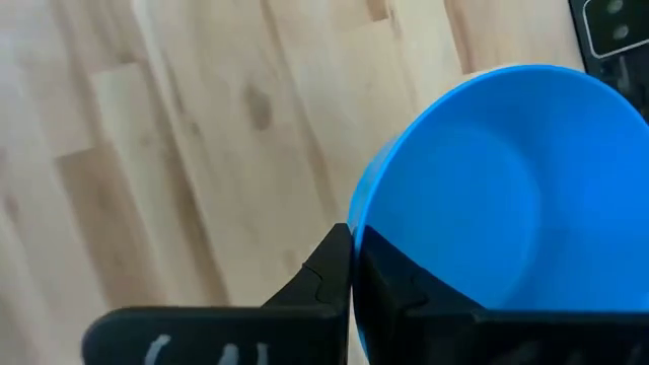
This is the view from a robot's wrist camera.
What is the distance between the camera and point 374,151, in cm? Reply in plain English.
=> The depth of point 374,151 is 24.7 centimeters.
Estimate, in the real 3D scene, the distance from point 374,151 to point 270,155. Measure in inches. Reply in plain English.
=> The actual distance between point 374,151 and point 270,155 is close to 3.1 inches.
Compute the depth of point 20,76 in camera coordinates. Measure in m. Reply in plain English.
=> Point 20,76 is at a depth of 0.228 meters.
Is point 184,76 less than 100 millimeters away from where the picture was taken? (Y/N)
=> N.
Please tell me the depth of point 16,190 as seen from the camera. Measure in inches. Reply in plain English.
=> The distance from the camera to point 16,190 is 9.1 inches.
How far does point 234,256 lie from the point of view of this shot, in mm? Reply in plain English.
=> Seen from the camera, point 234,256 lies at a depth of 244 millimeters.
